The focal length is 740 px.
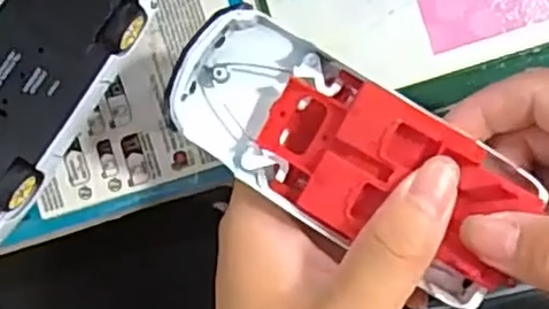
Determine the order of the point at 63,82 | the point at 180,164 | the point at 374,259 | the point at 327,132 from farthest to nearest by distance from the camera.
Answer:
the point at 180,164, the point at 63,82, the point at 327,132, the point at 374,259

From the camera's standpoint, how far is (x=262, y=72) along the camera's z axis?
0.873 feet

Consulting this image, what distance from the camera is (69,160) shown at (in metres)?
0.32

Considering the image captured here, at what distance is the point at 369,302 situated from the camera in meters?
0.23

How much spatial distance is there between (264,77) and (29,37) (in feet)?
0.33

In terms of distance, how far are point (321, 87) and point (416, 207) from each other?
55 millimetres

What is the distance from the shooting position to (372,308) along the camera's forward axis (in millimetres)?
227

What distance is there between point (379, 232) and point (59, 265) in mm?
275

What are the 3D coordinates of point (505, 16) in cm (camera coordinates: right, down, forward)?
(9.5, -5.7, 30.6)

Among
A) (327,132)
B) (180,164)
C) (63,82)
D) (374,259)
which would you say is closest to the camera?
(374,259)

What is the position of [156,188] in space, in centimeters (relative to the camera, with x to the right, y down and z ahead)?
(-5.2, 1.5, 32.3)

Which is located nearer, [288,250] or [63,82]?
[288,250]

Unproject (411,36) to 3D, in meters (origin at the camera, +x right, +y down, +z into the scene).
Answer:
(0.058, -0.050, 0.310)

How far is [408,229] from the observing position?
0.23 metres

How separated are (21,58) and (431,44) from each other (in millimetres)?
168

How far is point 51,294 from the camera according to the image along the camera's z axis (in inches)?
17.74

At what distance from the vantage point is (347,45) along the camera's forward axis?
31.0cm

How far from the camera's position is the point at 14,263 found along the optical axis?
451mm

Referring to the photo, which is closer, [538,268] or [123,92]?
[538,268]

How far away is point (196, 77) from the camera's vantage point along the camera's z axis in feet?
0.86

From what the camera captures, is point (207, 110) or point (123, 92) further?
point (123, 92)

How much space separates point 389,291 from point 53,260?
278mm

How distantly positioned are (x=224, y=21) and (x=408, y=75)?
0.310 feet
